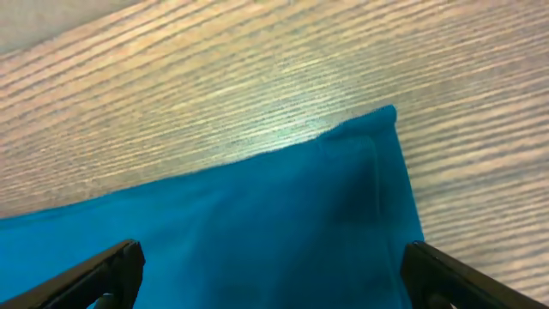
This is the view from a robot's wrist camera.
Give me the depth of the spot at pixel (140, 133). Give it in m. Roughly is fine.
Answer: It's 0.18 metres away.
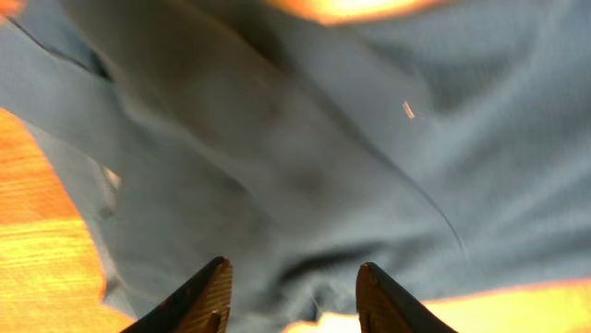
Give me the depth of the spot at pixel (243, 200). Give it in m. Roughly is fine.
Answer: It's 0.20 metres away.
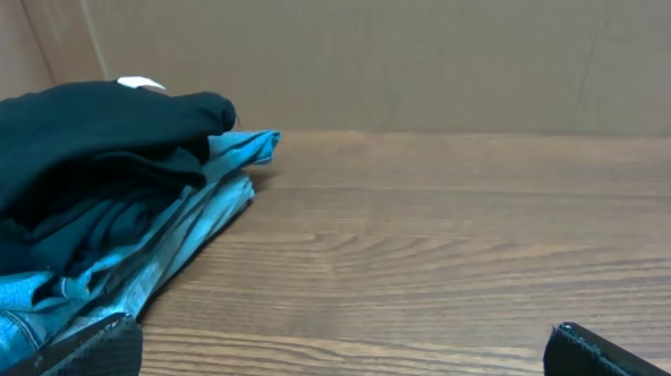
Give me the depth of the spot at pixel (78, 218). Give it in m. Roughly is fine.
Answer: It's 0.27 metres away.
